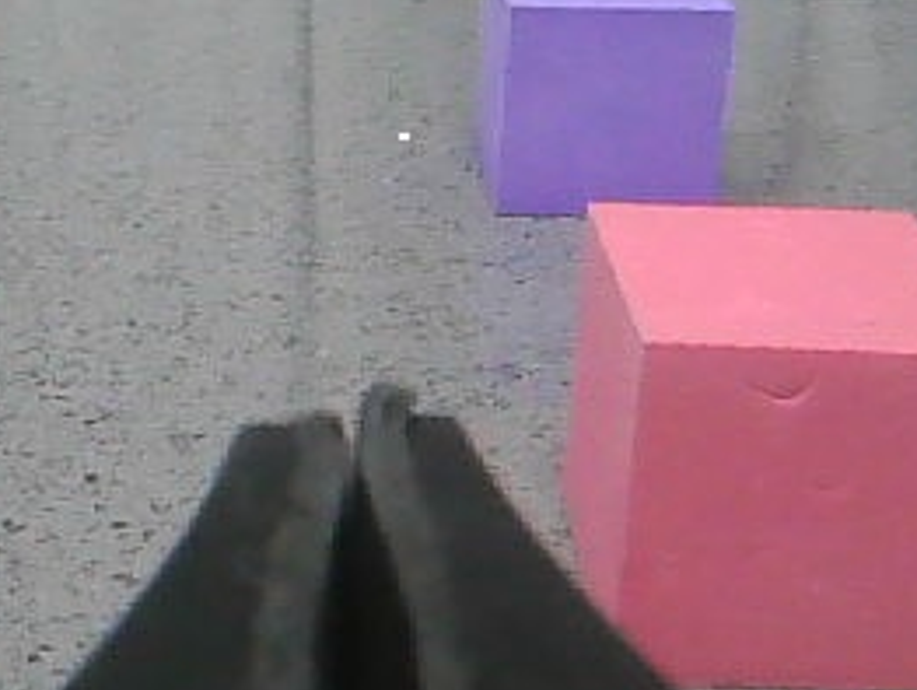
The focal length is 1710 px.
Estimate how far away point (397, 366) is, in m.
0.385
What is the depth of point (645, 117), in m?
0.465
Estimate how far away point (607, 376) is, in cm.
29.0
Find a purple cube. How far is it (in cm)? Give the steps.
Position in the image: (603, 54)
Edge pixels: (484, 83), (726, 91)
Apparent size = sqrt((726 - 484)^2 + (91 - 83)^2) = 242 px
True size: about 6.5 cm
Depth = focal length * true size / apparent size = 1710 * 6.5 / 242 = 45.9 cm
